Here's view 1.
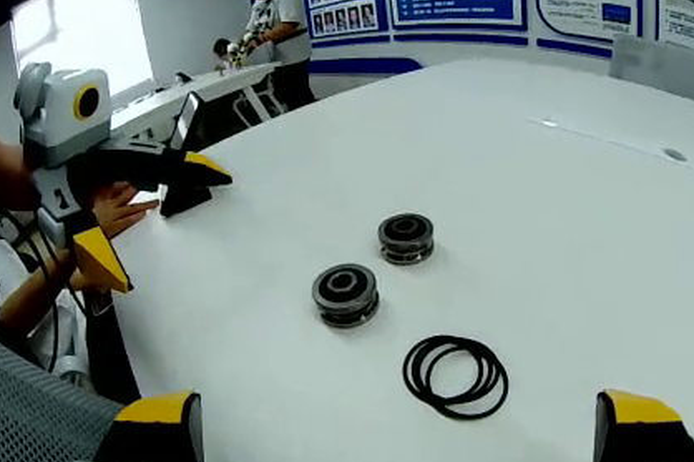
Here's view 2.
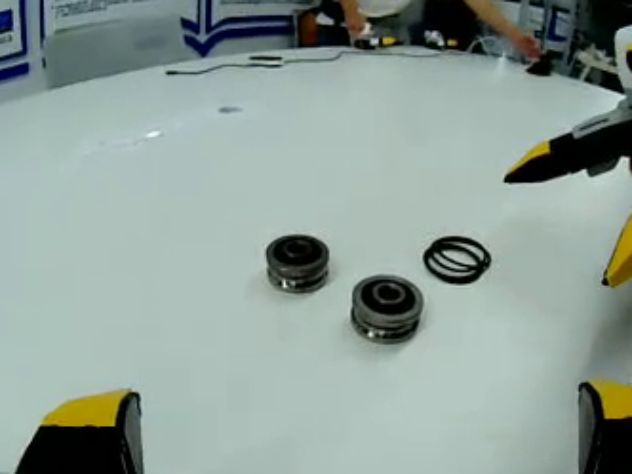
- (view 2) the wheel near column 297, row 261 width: 39 mm
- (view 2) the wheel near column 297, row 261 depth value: 252 mm
